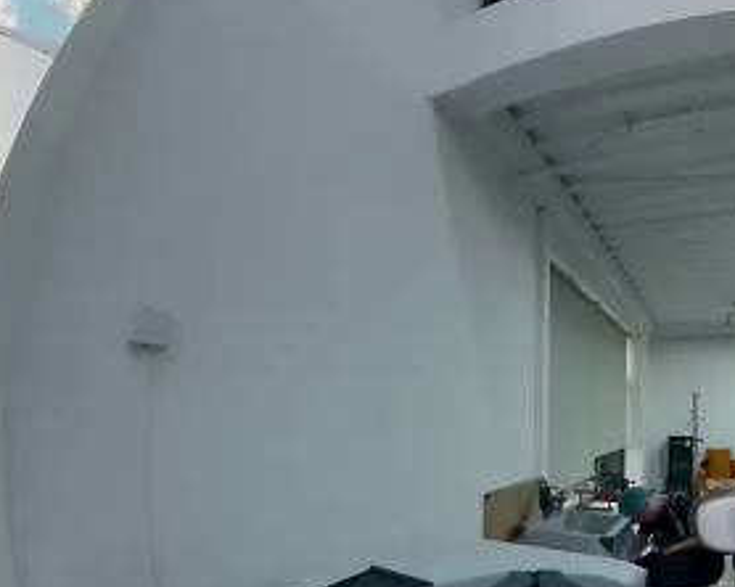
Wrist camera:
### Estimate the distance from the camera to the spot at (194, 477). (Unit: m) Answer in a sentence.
Along the camera's viewing axis, the spot at (194, 477) is 0.88 m out.

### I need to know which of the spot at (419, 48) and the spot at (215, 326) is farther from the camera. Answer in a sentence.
Checking the spot at (419, 48) against the spot at (215, 326), the farther from the camera turns out to be the spot at (419, 48).

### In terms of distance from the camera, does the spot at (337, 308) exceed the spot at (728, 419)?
No.

